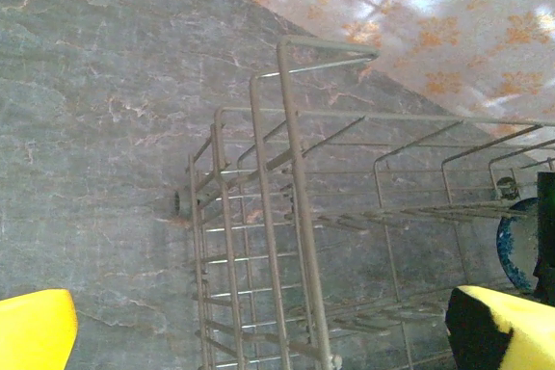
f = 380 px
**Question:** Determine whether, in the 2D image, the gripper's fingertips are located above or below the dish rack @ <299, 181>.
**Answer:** below

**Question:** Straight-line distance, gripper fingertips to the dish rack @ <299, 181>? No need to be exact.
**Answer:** 3 inches

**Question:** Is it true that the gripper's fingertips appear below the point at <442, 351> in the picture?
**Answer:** no

